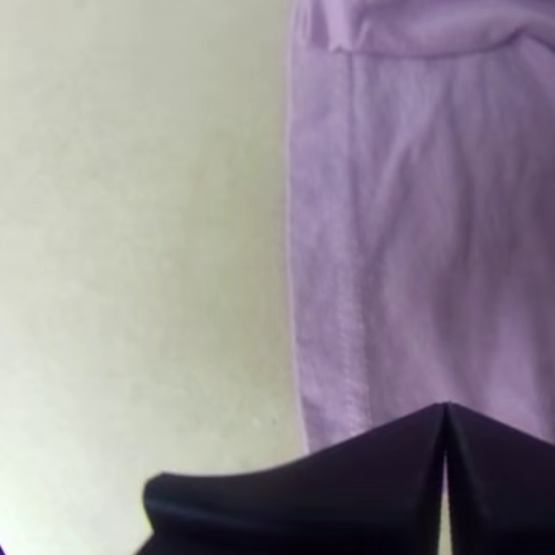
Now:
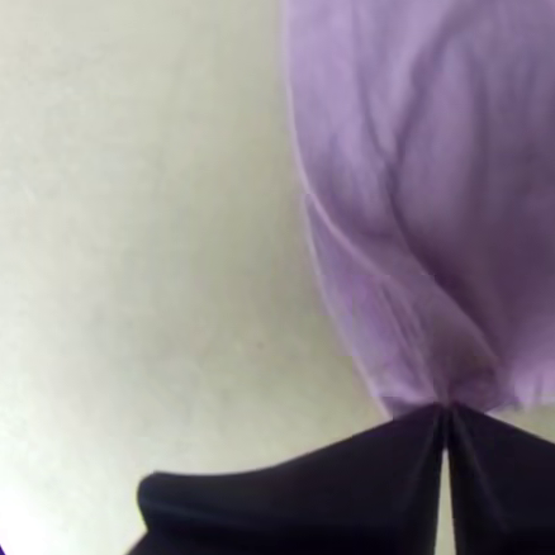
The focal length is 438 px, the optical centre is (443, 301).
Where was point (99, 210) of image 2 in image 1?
[123, 295]
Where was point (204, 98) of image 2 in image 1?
[214, 197]
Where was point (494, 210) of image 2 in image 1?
[475, 300]
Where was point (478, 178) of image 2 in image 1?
[461, 270]
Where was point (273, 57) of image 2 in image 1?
[275, 158]
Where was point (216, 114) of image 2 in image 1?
[224, 213]
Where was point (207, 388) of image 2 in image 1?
[214, 450]
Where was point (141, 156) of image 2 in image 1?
[159, 249]
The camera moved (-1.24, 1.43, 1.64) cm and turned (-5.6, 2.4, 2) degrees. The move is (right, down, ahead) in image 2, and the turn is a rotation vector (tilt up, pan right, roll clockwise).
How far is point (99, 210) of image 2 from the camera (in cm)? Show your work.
Same point in image 1: (123, 295)
Lens distortion: too large to triangulate
Estimated depth ≈ 8.3 cm
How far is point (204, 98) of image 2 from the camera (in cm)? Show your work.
Same point in image 1: (214, 197)
Lens distortion: too large to triangulate
Estimated depth ≈ 9.7 cm
